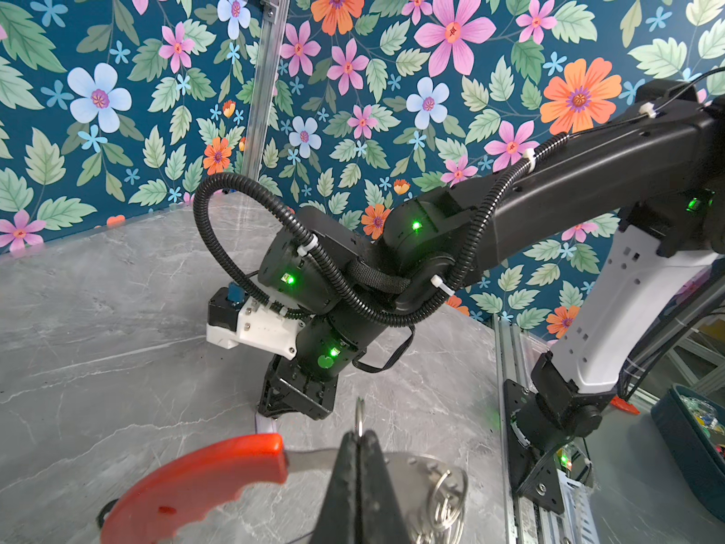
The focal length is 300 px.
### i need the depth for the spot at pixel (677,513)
Around 0.47 meters.

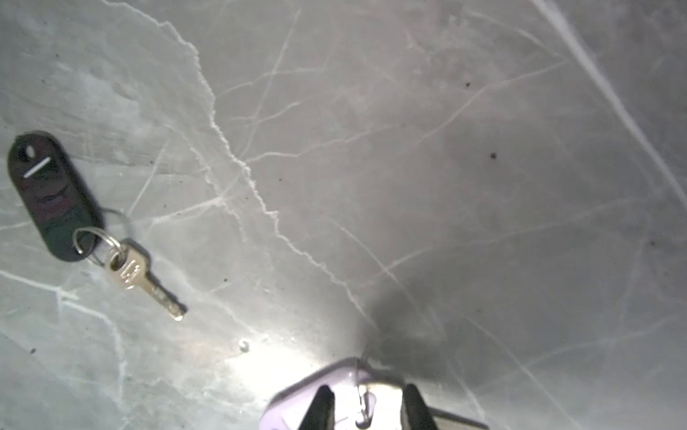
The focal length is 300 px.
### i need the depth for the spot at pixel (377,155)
Around 0.11 meters.

